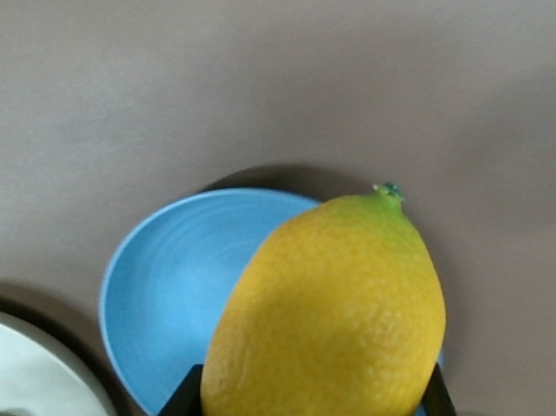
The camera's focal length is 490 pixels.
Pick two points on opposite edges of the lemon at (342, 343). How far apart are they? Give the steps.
Real size ≈ 5.8 cm
Opposite edges: (230, 295), (427, 380)
Size in the image = √((427 − 230)² + (380 − 295)²) = 215 px
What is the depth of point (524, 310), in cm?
28.1
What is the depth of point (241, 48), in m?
0.252
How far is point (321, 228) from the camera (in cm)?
13.8
